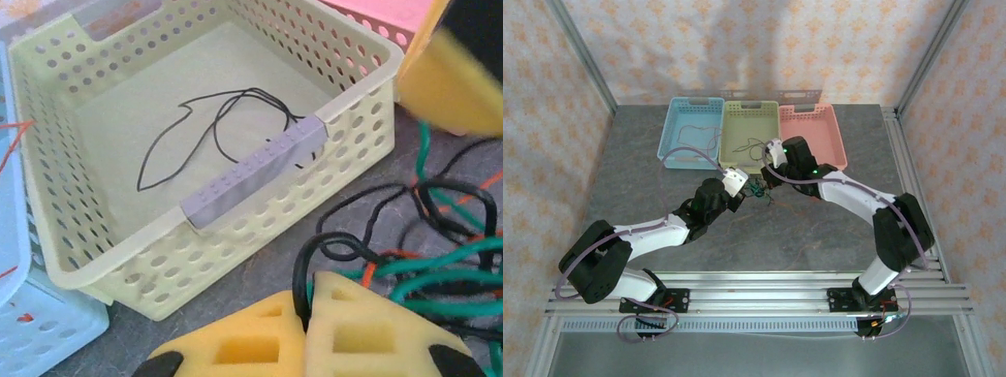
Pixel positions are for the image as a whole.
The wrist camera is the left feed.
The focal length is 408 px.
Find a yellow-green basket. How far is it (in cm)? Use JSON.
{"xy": [358, 134], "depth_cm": 24.4}
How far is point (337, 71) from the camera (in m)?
0.298
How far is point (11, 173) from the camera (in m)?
0.366
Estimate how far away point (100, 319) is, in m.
0.238
